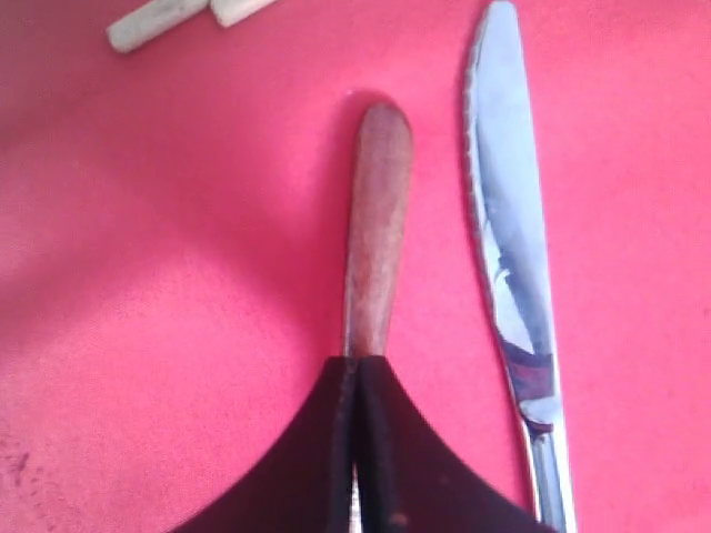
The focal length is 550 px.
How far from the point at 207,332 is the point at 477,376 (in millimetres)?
72

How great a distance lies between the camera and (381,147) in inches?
5.32

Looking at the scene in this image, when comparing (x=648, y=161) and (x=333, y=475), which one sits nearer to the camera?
(x=333, y=475)

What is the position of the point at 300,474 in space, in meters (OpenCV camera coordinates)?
(-0.007, 0.031, 0.073)

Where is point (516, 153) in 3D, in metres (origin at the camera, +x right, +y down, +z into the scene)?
(0.042, -0.023, 0.141)

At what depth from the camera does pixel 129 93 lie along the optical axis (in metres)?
0.144

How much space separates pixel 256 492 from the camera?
6.9cm

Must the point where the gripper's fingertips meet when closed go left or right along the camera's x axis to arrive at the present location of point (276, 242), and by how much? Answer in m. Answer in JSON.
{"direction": "left", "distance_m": 0.022}

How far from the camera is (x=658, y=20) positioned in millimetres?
139

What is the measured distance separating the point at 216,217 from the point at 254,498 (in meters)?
0.089

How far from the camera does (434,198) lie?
0.469ft

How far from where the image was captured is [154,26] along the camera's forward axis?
0.460 ft

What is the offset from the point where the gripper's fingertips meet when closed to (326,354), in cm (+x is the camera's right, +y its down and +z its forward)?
(-0.9, -0.5, 2.5)

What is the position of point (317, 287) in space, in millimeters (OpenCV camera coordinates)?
(-10, 11, 144)

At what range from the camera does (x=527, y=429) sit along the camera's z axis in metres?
0.144

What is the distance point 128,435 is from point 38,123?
85mm

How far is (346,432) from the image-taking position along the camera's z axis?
8.7 centimetres

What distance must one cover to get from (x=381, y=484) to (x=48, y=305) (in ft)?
0.372

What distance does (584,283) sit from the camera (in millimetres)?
142

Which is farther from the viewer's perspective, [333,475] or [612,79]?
[612,79]

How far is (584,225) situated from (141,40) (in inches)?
4.85

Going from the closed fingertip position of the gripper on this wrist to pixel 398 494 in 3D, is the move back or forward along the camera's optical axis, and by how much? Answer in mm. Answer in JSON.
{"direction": "back", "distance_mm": 52}

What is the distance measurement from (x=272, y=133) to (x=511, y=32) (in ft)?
0.217

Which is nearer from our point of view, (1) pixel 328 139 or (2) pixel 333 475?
(2) pixel 333 475

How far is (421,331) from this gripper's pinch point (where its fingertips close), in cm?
3.1
